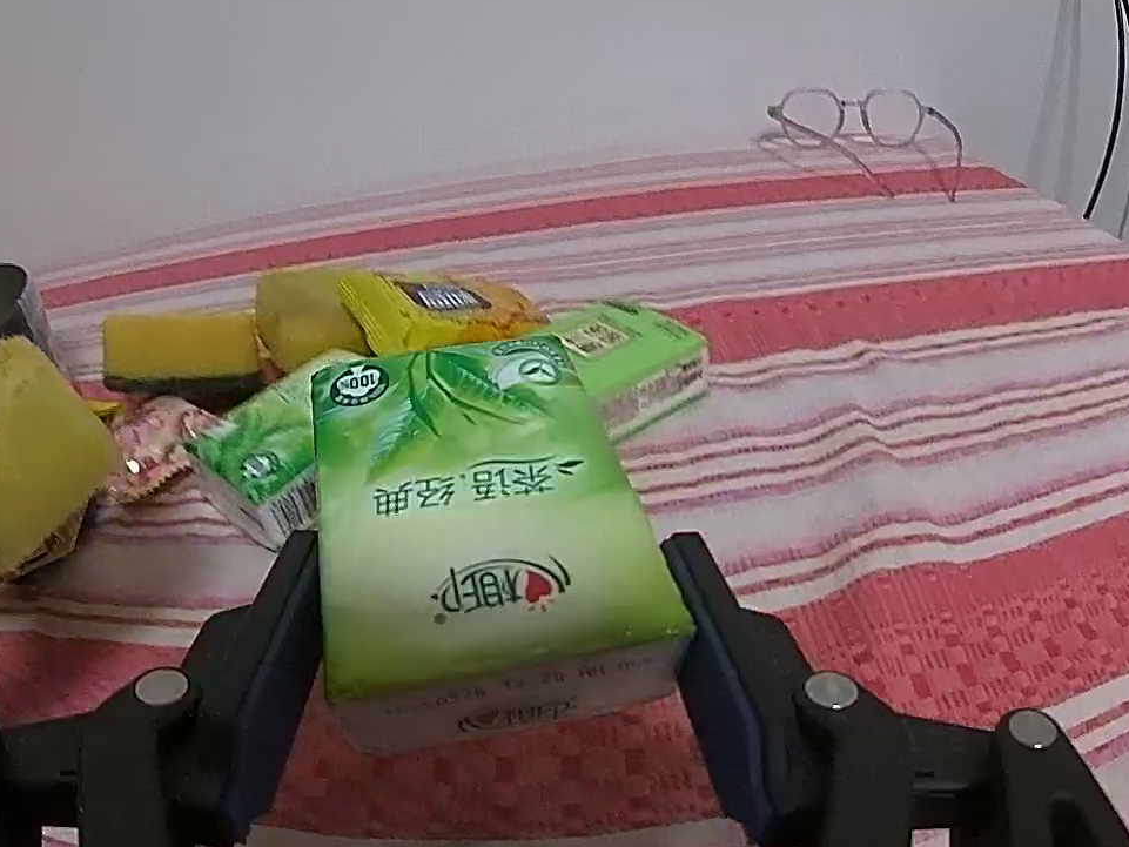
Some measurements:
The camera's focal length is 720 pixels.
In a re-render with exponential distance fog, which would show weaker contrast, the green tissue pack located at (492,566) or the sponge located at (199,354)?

the sponge

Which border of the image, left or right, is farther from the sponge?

right

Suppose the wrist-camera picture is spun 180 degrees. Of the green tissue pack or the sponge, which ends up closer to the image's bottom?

the sponge

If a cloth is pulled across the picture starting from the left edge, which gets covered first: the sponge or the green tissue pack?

the sponge

